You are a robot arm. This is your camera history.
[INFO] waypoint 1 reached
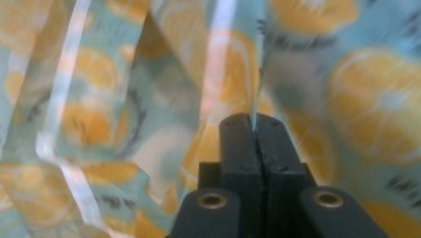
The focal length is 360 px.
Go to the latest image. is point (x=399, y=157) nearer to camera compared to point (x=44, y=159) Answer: yes
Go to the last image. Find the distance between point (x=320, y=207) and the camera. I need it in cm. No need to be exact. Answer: 7 cm
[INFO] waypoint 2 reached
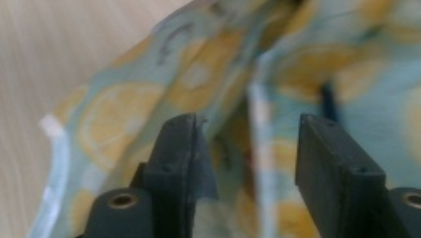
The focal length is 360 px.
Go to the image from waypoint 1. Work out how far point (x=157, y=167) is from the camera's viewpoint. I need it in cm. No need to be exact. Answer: 19 cm
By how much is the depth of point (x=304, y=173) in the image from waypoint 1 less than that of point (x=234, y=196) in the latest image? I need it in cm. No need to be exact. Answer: 15 cm
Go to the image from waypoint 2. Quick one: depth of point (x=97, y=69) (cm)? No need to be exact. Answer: 33 cm
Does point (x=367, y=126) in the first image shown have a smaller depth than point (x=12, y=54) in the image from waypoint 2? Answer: yes
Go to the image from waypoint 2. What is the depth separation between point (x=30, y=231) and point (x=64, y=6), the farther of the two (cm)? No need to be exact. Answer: 14 cm
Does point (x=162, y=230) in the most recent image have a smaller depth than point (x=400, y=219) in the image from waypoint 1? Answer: yes
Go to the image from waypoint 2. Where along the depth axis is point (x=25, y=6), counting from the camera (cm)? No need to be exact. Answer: 39 cm
